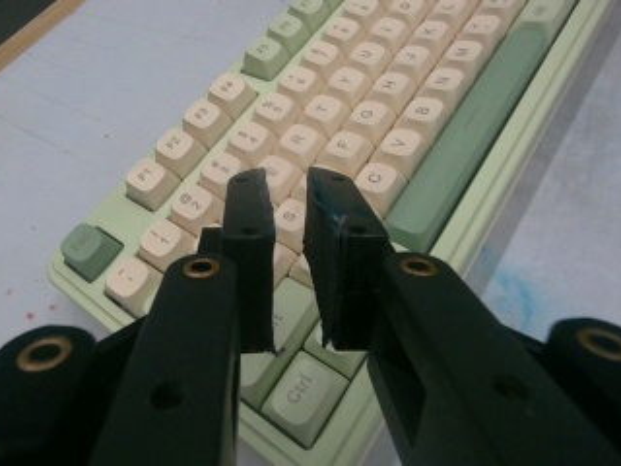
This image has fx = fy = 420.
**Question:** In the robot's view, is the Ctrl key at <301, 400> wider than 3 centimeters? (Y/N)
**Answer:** N.

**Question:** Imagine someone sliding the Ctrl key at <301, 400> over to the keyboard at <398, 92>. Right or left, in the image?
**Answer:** Right.

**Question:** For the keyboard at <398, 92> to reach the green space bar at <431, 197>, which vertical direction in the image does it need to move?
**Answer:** Down.

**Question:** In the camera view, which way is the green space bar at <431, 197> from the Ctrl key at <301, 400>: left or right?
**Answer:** Right.

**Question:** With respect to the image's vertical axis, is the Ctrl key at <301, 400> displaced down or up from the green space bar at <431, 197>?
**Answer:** Down.

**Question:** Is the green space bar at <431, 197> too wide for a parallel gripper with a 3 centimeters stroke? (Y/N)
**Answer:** N.

